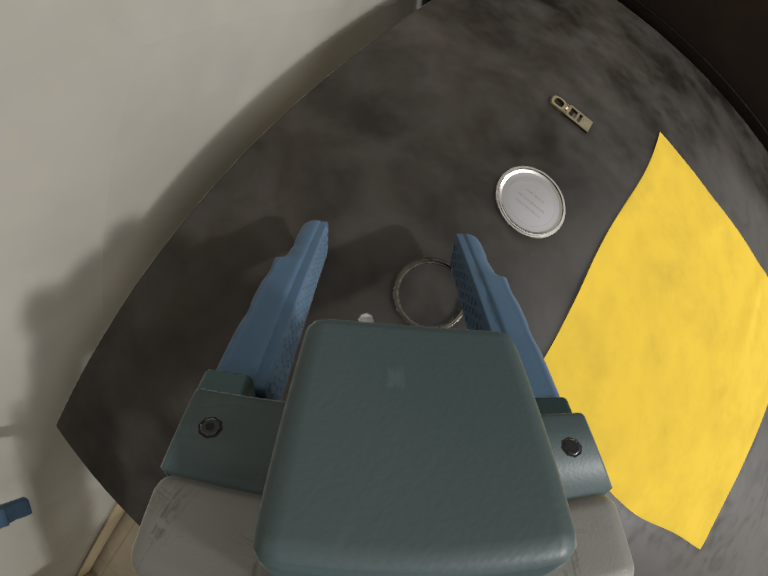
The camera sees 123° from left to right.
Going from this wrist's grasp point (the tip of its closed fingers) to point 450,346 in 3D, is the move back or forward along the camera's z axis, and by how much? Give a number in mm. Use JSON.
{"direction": "back", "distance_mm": 119}

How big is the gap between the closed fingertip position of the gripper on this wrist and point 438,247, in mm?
39

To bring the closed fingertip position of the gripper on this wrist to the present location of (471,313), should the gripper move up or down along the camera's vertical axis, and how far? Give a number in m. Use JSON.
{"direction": "down", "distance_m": 0.030}

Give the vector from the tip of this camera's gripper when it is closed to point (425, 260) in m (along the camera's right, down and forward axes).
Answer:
(0.019, 0.007, 0.022)

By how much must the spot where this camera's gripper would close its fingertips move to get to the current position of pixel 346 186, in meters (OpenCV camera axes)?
(-0.025, -0.037, 0.032)

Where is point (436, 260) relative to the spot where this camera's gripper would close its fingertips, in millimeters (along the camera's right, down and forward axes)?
(25, 7, 23)

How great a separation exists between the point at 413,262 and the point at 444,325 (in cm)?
3.7

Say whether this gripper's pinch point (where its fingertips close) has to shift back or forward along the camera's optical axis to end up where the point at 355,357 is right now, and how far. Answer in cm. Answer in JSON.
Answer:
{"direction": "back", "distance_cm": 12.3}

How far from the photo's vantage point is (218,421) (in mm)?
57

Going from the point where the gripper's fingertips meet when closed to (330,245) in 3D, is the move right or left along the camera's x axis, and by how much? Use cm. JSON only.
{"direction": "left", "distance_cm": 3.2}

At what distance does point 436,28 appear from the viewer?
0.746 ft

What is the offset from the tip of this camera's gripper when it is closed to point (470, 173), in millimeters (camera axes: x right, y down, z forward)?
(49, -48, 37)

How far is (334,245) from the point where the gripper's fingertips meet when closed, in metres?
0.039

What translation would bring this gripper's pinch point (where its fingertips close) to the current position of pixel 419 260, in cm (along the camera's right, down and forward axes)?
(1.6, 0.7, 2.2)

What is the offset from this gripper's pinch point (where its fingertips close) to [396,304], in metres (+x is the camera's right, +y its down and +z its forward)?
(0.003, 0.030, 0.018)

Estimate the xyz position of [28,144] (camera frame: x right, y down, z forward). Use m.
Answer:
(-0.265, -0.107, 0.157)

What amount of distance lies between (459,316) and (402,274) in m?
0.037

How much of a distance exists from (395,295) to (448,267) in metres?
0.033

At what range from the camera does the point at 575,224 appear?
20.3cm

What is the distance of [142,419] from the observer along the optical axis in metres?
0.169
